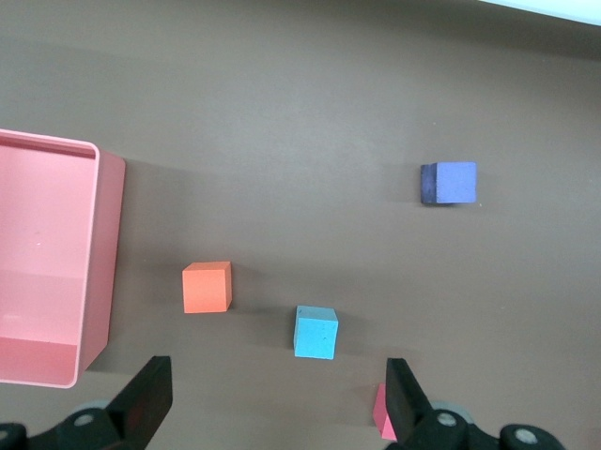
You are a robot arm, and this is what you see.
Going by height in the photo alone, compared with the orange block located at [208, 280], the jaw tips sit lower.
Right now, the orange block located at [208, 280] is 37.1 cm from the gripper tips.
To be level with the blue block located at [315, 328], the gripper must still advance 35.7 cm.
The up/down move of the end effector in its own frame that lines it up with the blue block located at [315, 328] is 11.4 cm down.
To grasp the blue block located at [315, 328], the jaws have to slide right.
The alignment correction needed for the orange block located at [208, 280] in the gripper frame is 12.5 cm left and 4.1 cm down.
